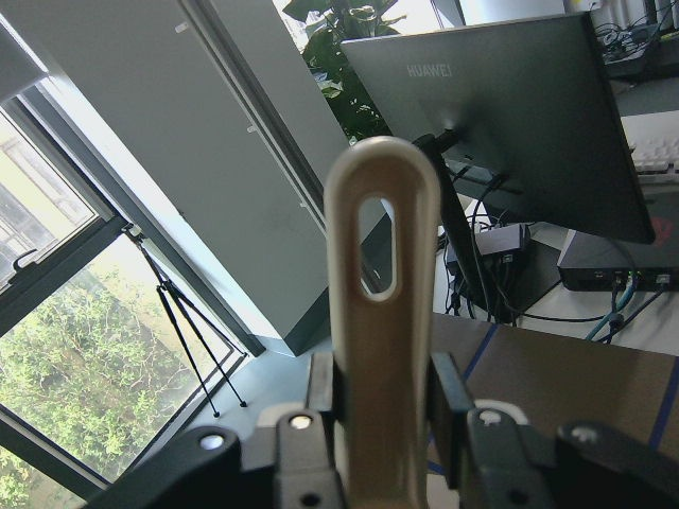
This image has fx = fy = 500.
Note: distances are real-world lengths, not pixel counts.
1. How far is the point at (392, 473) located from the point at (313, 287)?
2022mm
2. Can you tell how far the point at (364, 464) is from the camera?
155mm
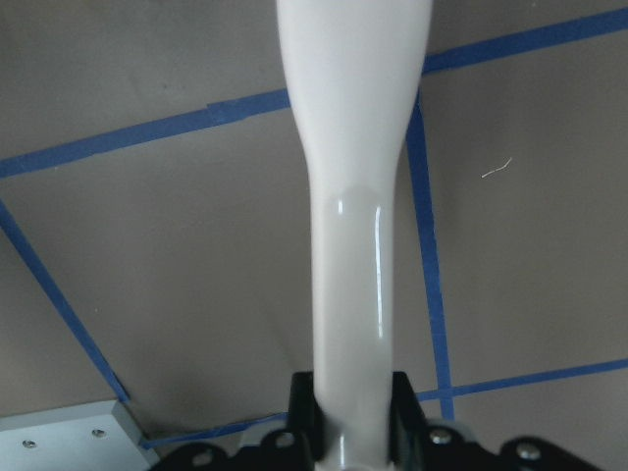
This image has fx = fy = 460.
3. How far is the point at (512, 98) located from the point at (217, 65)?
146mm
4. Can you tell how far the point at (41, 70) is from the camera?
216mm
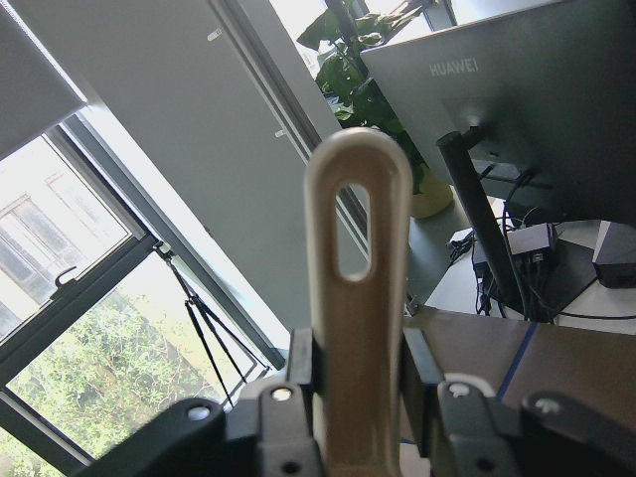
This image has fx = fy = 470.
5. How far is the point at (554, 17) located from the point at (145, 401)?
1998mm
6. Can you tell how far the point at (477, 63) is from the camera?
614mm
